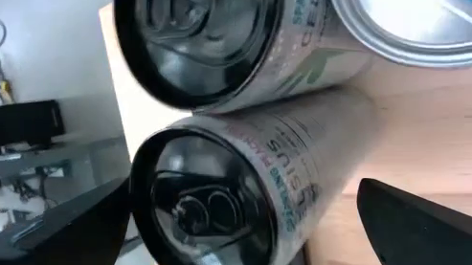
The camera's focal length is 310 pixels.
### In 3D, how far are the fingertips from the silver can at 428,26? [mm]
72 mm.

